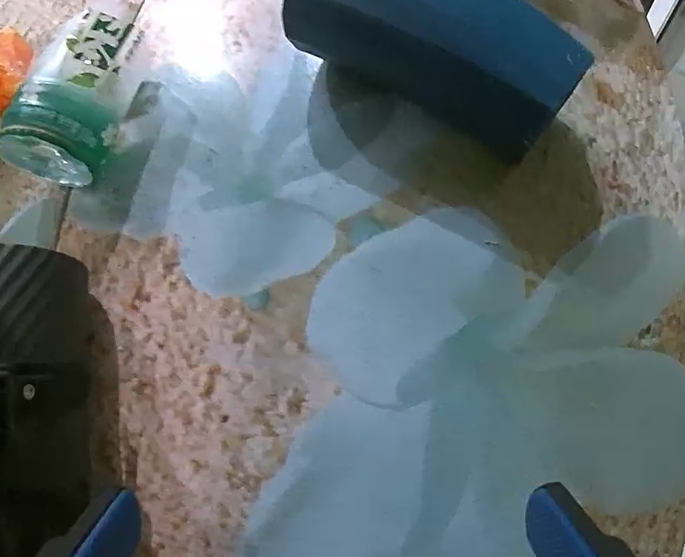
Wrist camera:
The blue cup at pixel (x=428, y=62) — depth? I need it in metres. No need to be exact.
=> That's 0.15m.
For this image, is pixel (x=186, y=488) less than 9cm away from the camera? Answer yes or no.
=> no
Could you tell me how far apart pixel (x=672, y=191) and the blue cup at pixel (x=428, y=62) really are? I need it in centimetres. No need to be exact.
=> My estimate is 12cm.
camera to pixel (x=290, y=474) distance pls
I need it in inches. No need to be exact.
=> Around 6in.
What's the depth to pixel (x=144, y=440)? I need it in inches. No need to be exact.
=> Roughly 7in from the viewpoint.
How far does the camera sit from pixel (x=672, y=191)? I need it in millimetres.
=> The camera is 170mm from pixel (x=672, y=191).
